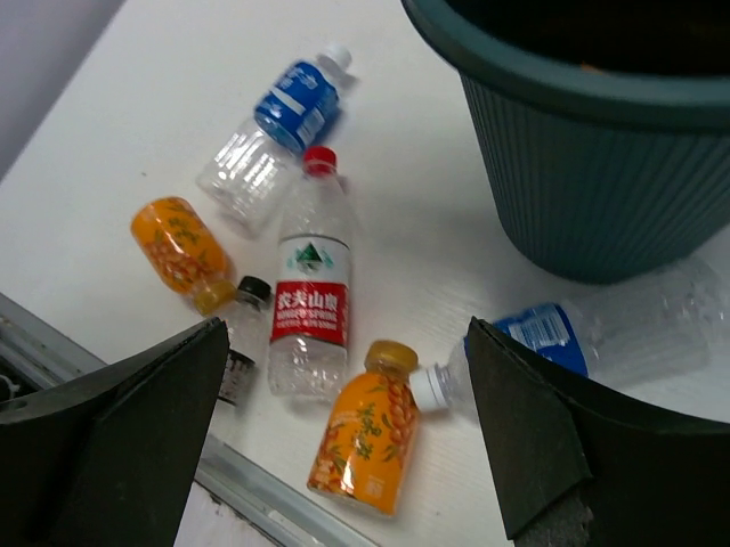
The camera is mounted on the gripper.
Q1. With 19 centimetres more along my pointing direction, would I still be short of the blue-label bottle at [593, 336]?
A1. No.

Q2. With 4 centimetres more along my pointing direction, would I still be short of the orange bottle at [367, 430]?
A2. No.

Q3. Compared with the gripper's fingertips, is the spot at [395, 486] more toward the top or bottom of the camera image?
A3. Bottom.

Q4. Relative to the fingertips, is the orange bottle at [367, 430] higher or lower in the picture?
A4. Lower.

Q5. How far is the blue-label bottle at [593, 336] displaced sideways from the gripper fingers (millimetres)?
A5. Right 177 millimetres.

